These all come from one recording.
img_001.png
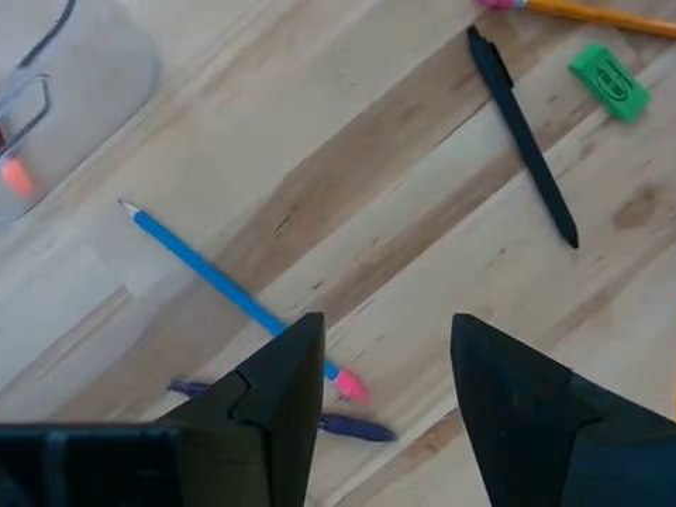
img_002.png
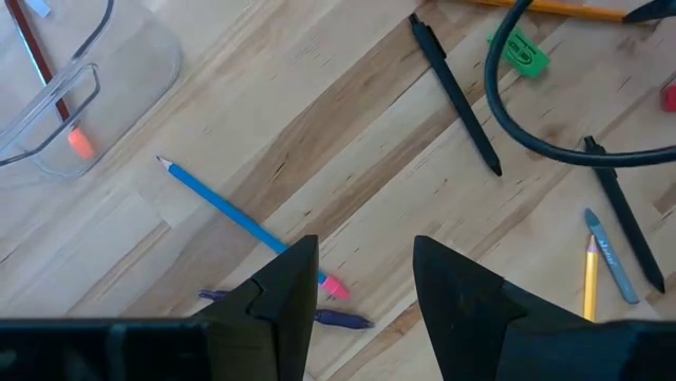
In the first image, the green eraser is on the right.
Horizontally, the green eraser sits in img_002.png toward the right.
